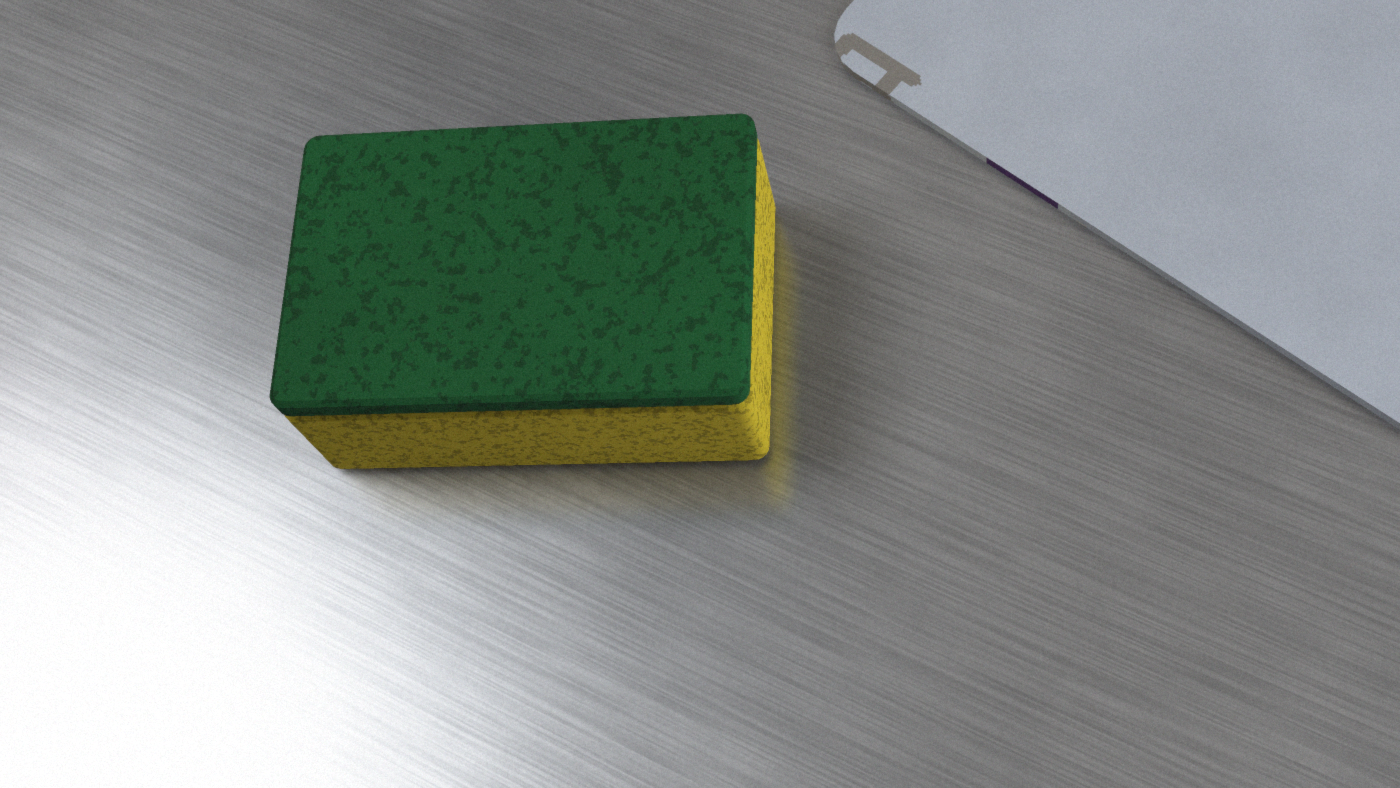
[request] Give the depth of the sponge @ [531, 295] relative to the camera.
[reply] 13.3 inches.
[request] distance the point at [610, 180] and the sponge @ [531, 295]
[reply] 1.1 inches.
[request] Estimate how far from the lens the point at [610, 180] is.
[reply] 13.6 inches.
[request] Relative to the camera, is the point at [205, 215] nearer than the point at [995, 639]? Write 1 for yes and 0 for no.
[reply] 0
[request] i need the depth for the point at [391, 162]
[reply] 13.9 inches.
[request] Tell me how far into the scene the point at [556, 82] sits, measured from the camera.
[reply] 15.6 inches.
[request] What is the true 3D distance from the point at [476, 294] to the point at [205, 215]?
[reply] 3.6 inches.
